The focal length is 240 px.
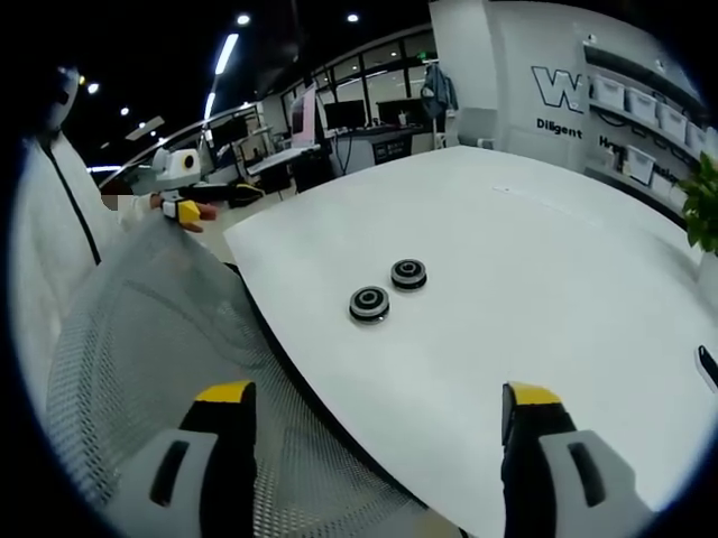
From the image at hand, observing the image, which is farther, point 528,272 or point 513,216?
point 513,216

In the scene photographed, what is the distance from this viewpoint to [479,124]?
1.881 meters

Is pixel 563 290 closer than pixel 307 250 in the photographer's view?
Yes

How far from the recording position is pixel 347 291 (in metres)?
0.295

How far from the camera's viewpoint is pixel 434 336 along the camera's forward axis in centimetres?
22.4

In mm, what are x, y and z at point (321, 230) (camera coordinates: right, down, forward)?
(-96, -87, 446)

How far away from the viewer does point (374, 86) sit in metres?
3.239

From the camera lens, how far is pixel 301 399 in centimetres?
20.6

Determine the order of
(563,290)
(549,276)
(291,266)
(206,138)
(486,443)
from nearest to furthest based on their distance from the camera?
(486,443) < (563,290) < (549,276) < (291,266) < (206,138)

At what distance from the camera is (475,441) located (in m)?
0.137

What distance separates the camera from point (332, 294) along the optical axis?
11.66 inches

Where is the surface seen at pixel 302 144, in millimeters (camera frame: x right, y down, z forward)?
(-272, -519, 806)

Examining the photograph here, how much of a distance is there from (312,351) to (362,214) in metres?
0.317

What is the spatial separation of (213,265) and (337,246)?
0.210m

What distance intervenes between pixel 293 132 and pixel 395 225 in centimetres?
81.8

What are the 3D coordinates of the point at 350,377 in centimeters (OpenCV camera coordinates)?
(-1.9, 9.3, 20.3)

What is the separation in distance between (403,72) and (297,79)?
2701mm

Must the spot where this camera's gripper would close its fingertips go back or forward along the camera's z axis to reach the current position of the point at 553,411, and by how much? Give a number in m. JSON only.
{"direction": "back", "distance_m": 0.064}

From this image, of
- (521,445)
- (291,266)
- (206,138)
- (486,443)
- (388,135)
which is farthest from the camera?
(206,138)

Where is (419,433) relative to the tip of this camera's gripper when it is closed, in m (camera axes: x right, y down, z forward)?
(0.033, 0.061, 0.028)

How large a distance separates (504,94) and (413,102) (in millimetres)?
1218

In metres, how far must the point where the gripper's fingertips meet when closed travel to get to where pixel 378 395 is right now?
0.073

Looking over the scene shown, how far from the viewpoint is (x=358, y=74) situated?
323.9cm

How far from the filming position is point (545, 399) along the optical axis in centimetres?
7.2

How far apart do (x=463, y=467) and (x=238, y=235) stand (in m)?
0.601

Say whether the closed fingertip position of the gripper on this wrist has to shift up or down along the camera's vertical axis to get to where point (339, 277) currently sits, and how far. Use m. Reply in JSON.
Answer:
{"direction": "up", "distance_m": 0.059}
